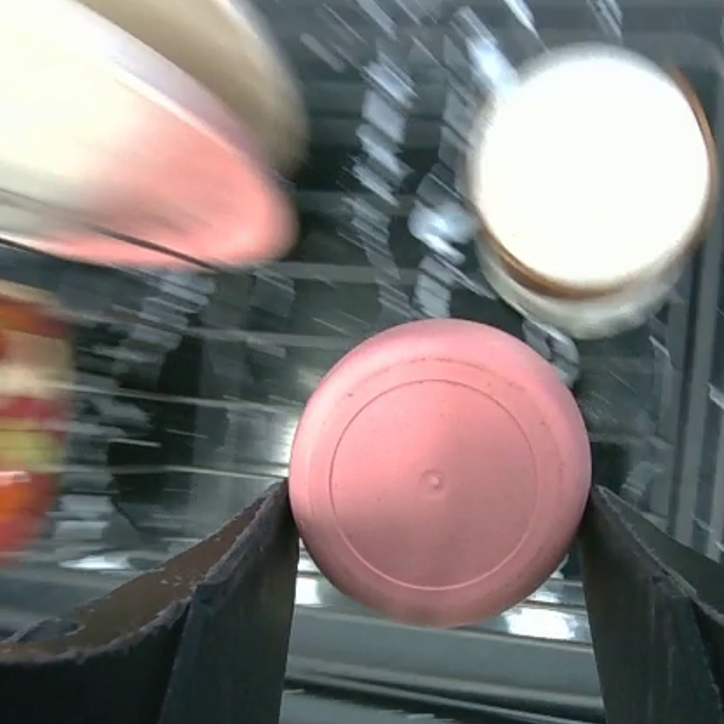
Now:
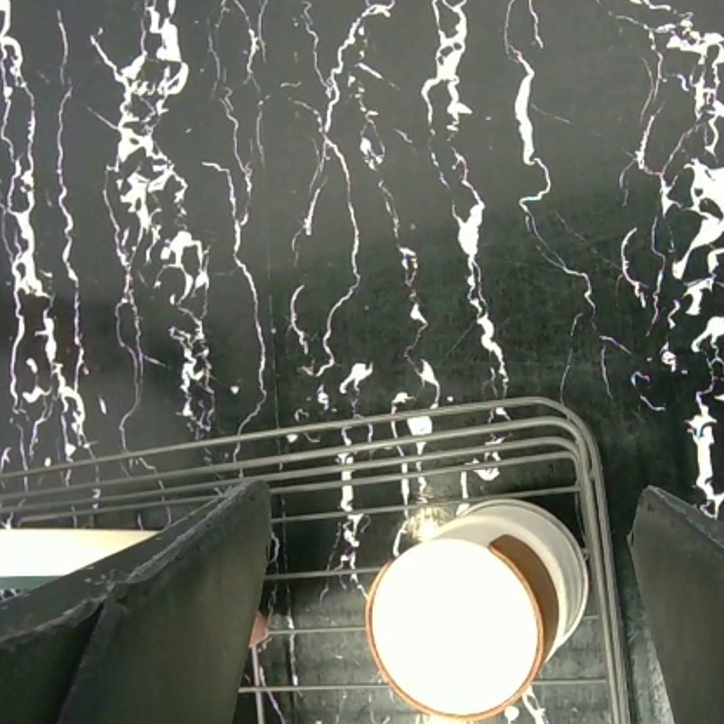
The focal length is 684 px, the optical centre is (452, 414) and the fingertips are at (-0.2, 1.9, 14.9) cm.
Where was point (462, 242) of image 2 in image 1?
out of view
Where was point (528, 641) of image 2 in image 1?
[692, 198]
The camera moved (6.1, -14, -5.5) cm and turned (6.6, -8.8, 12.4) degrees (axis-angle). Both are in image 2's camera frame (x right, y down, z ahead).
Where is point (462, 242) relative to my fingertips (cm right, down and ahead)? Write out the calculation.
In image 1: out of view, so can't triangulate
Depth ≈ 37.0 cm
Right of the camera = (x - centre x) · depth / focal length = (462 - 452) · 37.0 / 684 = 0.5 cm
Down from the camera = (y - centre y) · depth / focal length = (242 - 414) · 37.0 / 684 = -9.3 cm
From the fingertips = (right, down, depth) - fingertips = (0.5, -9.3, 37.0) - (-0.2, 1.9, 14.9) = (0.7, -11.2, 22.1) cm
Would closing now pinch that exact spot? no
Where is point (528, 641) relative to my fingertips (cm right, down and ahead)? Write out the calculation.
In image 1: (692, 198)
Lens distortion: small
Corrected for the turn = (692, 198) rotated by (-6.6, 8.8, -12.4) degrees = (759, 212)
Parallax in y = 212 - 641 = -429 px
Pixels from centre = 212 - 414 = -202 px
Depth = (focal length · move down - pixels from centre · move ahead) / parallax = (684 · (-14) - (-202) · (-5.5)) / (-429) = (-9576 - 1111) / (-429) = -10687 / (-429) = 24.9 cm
Right of the camera = (x - centre x) · depth / focal length = (528 - 452) · 24.9 / 684 = 2.8 cm
Down from the camera = (y - centre y) · depth / focal length = (641 - 414) · 24.9 / 684 = 8.3 cm
From the fingertips = (right, down, depth) - fingertips = (2.8, 8.3, 24.9) - (-0.2, 1.9, 14.9) = (3.0, 6.4, 10.0) cm
Would closing now pinch that exact spot? no
